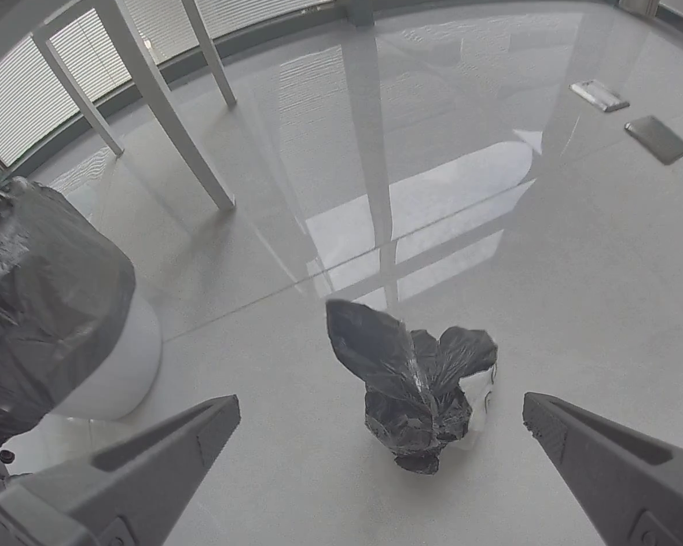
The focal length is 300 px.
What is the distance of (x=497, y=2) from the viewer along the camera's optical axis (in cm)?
81.7

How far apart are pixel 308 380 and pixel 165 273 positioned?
286 millimetres

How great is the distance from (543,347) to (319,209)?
344mm

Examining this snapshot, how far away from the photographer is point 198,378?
345 mm

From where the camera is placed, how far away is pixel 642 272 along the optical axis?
280mm

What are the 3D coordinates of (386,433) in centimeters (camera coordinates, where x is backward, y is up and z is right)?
(-18.4, -10.6, 2.8)

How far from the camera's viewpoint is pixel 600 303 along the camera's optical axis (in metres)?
0.280

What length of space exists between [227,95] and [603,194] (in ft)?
2.614

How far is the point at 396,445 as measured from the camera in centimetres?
18.6

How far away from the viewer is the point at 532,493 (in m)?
0.215

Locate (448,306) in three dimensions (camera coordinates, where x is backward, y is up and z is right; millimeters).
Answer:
(-325, -39, 120)

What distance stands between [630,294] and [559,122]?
0.362 metres

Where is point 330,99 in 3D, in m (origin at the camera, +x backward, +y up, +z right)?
(-0.578, 0.367, -0.031)

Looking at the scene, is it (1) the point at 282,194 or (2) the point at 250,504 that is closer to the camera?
(2) the point at 250,504

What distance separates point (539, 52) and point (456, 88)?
0.364 metres

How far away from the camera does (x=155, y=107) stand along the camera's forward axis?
295 millimetres

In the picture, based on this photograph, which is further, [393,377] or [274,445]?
[274,445]

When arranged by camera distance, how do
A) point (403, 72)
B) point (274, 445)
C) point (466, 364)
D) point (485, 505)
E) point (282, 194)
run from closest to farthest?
1. point (466, 364)
2. point (485, 505)
3. point (274, 445)
4. point (282, 194)
5. point (403, 72)

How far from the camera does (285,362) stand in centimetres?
33.4

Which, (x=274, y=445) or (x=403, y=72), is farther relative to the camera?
(x=403, y=72)

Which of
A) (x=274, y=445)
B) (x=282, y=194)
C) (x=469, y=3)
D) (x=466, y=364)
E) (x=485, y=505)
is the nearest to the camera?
(x=466, y=364)

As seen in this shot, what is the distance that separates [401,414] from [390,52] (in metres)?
0.826

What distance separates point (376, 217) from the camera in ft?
1.330
